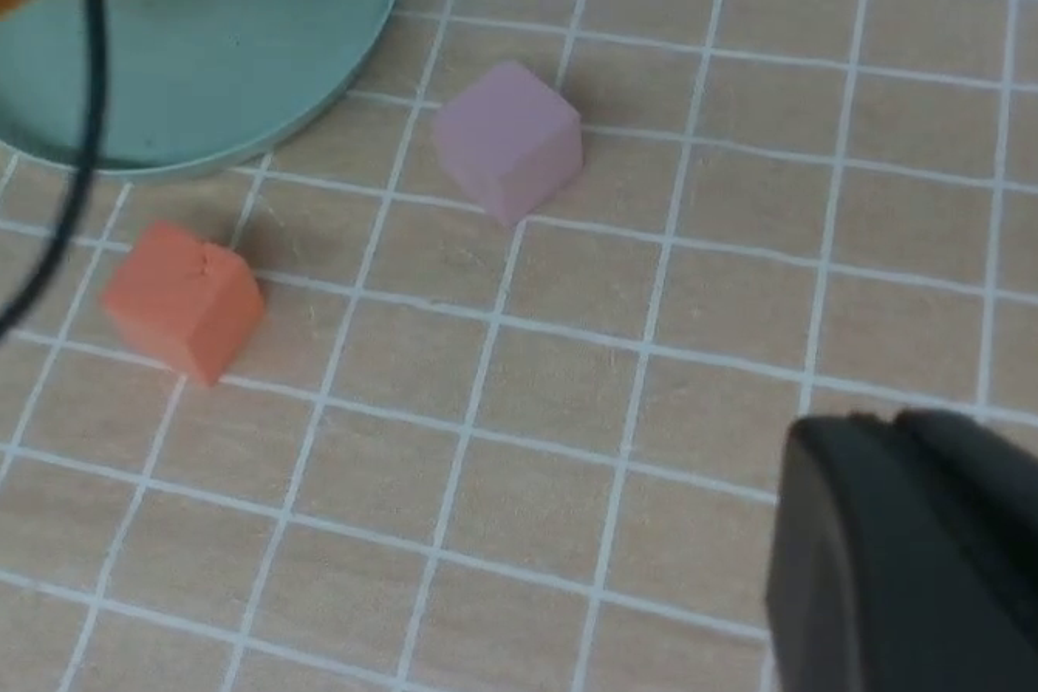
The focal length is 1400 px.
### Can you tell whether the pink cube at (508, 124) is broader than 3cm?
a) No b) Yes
b

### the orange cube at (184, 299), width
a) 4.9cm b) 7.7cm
a

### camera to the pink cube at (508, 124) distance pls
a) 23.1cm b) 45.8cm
b

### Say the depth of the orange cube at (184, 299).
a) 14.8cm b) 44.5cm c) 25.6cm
b

